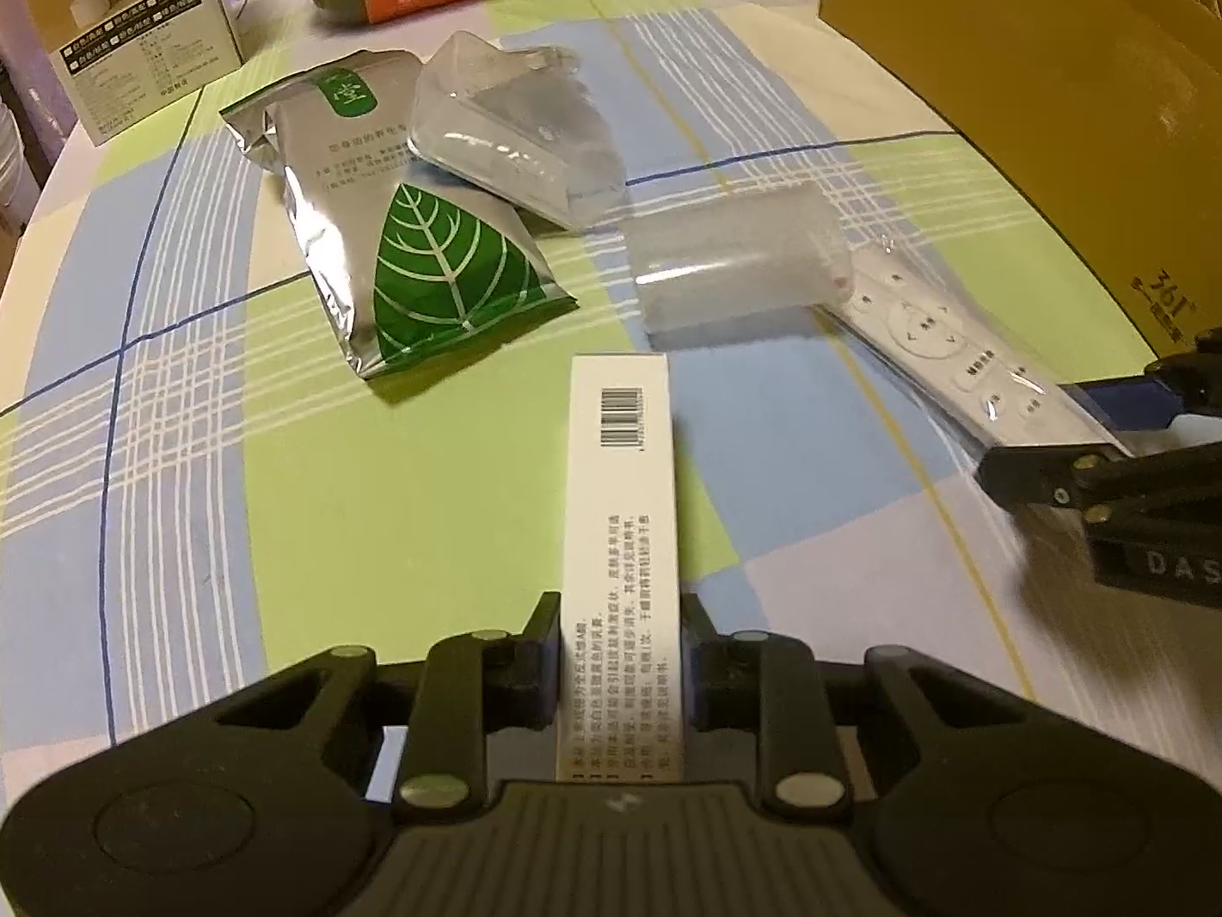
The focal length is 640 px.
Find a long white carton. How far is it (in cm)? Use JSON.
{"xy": [621, 540], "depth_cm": 14.2}
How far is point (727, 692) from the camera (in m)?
0.10
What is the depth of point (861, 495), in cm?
19.5
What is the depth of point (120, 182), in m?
0.29
